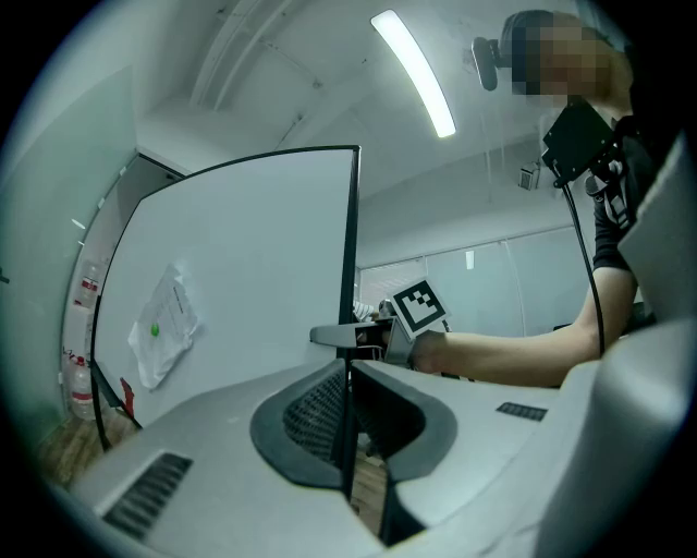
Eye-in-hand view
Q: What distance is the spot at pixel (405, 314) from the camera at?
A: Estimated at 0.20 m.
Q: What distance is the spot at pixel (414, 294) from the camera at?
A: Estimated at 0.21 m.
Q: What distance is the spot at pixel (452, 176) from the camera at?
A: Estimated at 2.10 m.
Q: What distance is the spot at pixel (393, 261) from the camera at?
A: Estimated at 2.52 m.
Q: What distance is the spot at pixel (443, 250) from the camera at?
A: Estimated at 2.09 m.
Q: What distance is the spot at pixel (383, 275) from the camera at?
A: Estimated at 2.61 m.
